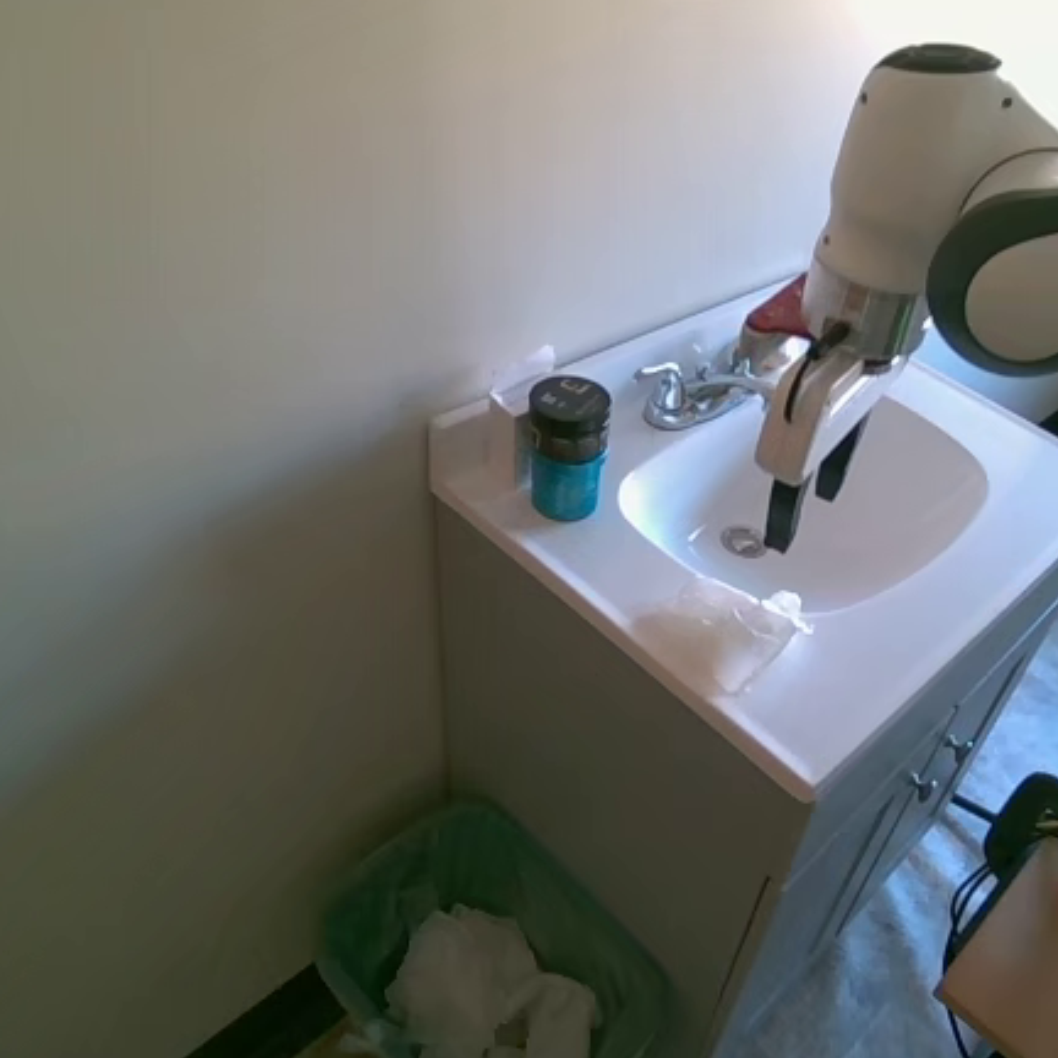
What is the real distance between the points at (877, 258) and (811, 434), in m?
0.114
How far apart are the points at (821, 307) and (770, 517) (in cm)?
16.7
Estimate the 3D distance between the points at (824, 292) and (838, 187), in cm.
6.4
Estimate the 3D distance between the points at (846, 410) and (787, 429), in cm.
6.8
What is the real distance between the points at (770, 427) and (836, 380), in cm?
5.1
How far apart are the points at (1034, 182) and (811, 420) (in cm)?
18.1
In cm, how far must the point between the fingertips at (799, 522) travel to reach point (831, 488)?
4.3
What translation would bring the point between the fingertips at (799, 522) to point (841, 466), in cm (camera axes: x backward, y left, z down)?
0.1, -3.4, -4.5
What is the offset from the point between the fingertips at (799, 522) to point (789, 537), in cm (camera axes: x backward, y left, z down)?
5.4, 1.4, 1.3
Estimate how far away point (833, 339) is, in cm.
61.4
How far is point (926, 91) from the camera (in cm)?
52.7
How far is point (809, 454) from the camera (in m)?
0.628
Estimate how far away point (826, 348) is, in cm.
60.6
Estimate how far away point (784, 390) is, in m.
0.608
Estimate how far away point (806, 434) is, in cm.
61.1
